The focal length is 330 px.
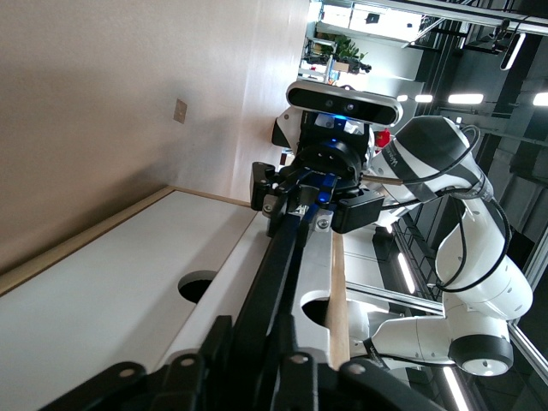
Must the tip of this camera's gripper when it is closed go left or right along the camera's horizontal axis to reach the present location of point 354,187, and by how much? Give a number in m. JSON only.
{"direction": "right", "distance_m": 0.080}

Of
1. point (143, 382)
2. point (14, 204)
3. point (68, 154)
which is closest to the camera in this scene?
point (143, 382)

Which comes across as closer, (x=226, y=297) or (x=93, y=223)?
(x=226, y=297)

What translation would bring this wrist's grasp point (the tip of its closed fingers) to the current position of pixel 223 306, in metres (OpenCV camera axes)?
(-0.020, -0.007, 0.023)

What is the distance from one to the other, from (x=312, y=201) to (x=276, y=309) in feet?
0.416

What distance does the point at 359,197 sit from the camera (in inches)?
11.62

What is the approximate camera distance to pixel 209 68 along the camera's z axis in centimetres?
43.7

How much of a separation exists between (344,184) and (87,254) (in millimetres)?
210

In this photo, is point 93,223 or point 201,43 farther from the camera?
point 201,43

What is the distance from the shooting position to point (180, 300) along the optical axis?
0.680 feet

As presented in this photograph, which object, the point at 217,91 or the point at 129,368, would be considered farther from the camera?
the point at 217,91

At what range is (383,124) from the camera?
280mm

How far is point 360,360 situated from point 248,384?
1.85 inches

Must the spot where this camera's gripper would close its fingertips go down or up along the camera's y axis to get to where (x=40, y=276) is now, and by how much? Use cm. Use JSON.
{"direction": "up", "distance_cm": 2.0}

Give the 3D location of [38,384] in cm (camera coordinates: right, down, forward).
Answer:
(-10.1, 7.4, 14.0)

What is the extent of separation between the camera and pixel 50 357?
0.501 ft

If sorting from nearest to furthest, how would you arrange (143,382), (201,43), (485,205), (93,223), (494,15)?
(143,382) < (93,223) < (201,43) < (485,205) < (494,15)

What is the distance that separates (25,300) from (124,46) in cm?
19.2

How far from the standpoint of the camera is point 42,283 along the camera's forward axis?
200mm

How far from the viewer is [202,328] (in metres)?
0.171

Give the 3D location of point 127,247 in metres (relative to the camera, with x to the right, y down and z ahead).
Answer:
(-0.114, 0.029, 0.251)

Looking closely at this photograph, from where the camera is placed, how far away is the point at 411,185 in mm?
424

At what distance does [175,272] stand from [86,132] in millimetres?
118

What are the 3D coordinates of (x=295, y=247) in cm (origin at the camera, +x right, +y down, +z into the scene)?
(1.4, 2.8, 24.4)

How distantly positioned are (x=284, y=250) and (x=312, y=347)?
0.059 meters

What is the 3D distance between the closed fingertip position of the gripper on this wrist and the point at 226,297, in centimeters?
3.8

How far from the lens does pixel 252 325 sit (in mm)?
152
